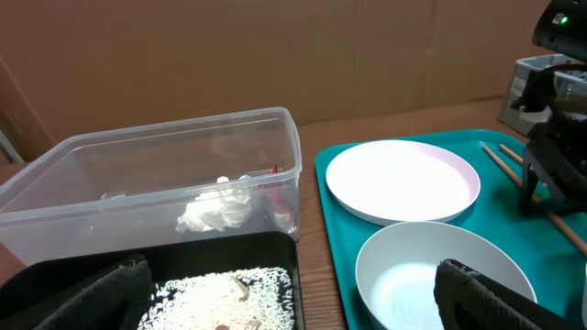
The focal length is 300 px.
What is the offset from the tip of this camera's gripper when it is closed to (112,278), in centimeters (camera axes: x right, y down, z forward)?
(-4.6, -0.5, -1.9)

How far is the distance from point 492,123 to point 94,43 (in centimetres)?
72.0

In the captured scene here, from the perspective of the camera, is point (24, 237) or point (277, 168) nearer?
point (24, 237)

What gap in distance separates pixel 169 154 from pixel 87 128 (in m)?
0.297

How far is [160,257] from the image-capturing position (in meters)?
0.284

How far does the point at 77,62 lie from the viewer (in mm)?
531

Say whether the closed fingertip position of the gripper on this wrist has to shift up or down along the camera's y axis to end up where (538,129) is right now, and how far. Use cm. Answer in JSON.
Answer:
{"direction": "up", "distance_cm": 6.7}

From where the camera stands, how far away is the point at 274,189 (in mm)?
275

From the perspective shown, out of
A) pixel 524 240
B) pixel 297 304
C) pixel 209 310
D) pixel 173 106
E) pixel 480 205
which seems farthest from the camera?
pixel 173 106

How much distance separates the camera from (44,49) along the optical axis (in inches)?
20.37

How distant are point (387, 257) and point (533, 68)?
414 mm

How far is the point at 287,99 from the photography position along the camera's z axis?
23.25 inches

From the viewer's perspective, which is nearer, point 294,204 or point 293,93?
point 294,204

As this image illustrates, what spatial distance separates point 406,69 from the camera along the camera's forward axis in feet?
1.894

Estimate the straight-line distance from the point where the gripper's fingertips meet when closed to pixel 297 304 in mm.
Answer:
158

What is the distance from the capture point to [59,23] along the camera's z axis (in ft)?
1.630

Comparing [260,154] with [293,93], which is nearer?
[260,154]

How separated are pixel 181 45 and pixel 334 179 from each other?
0.367 meters

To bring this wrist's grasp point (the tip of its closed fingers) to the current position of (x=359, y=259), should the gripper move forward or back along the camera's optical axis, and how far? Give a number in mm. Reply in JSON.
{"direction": "forward", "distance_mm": 144}

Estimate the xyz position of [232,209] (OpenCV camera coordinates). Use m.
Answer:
(-0.059, 0.041, 0.284)

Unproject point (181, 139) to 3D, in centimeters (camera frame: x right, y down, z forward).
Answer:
(-16.2, -3.7, 42.4)

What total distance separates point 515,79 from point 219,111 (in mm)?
530

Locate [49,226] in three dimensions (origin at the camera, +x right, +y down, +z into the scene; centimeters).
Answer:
(-22.9, 5.7, 27.5)

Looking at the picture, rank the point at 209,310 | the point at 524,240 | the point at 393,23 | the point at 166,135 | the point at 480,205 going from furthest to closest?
the point at 393,23 > the point at 166,135 > the point at 480,205 > the point at 524,240 > the point at 209,310

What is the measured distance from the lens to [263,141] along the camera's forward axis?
43.8 centimetres

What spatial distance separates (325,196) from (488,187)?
206 millimetres

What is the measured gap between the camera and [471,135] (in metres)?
0.472
